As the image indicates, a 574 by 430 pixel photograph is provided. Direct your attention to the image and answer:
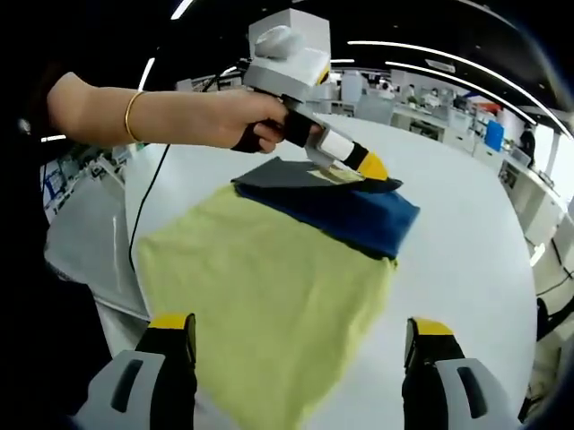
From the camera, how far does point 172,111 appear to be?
11.1 centimetres

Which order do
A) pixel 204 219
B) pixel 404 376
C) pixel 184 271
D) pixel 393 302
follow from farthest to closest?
pixel 204 219 > pixel 184 271 > pixel 393 302 > pixel 404 376

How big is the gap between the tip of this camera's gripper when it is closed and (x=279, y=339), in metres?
0.061

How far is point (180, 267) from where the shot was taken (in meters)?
0.222

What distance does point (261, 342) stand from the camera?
6.04 inches

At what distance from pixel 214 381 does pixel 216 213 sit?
0.255 metres

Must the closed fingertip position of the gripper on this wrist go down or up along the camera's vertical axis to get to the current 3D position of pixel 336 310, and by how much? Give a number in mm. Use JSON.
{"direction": "down", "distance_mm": 25}

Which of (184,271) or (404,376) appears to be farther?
(184,271)

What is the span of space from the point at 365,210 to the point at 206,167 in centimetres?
43.6

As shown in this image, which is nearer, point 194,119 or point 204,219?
point 194,119

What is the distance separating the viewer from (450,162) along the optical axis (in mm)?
488

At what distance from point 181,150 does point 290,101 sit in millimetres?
818

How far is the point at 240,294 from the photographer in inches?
7.62

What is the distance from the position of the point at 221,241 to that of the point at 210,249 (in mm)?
21

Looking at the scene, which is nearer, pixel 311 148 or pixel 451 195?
pixel 311 148

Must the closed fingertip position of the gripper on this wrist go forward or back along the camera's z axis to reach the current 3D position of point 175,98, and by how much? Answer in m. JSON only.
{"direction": "back", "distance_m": 0.020}

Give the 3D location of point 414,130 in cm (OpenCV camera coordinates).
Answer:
(267.0, -226.7, 327.2)

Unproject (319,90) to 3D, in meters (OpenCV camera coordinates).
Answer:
(0.324, -1.987, 2.167)

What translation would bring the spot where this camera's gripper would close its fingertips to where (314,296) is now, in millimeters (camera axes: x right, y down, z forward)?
(7, 13, 62)

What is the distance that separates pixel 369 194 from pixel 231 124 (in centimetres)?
25.8

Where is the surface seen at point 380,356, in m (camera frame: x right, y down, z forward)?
(0.077, 0.116, 0.133)

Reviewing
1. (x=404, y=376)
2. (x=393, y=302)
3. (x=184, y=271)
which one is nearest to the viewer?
(x=404, y=376)

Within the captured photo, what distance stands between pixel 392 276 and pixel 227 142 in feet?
0.740

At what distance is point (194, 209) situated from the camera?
322 mm

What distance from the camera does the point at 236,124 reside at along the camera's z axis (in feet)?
0.463

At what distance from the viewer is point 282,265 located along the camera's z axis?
0.726ft

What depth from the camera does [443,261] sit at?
204 millimetres
